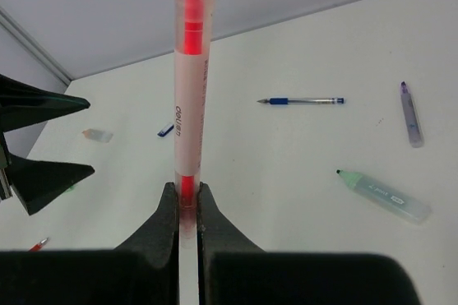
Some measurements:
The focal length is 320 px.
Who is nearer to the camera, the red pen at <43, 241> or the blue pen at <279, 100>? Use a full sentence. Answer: Measured from the camera, the closer of the red pen at <43, 241> and the blue pen at <279, 100> is the blue pen.
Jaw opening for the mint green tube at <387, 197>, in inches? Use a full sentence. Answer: Measured across, the mint green tube at <387, 197> comes to 1 in.
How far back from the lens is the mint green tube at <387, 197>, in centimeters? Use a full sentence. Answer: In camera coordinates, the mint green tube at <387, 197> has a depth of 35 cm.
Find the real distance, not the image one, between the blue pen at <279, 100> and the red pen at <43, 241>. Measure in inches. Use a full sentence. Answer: The direct distance between the blue pen at <279, 100> and the red pen at <43, 241> works out to 20 in.
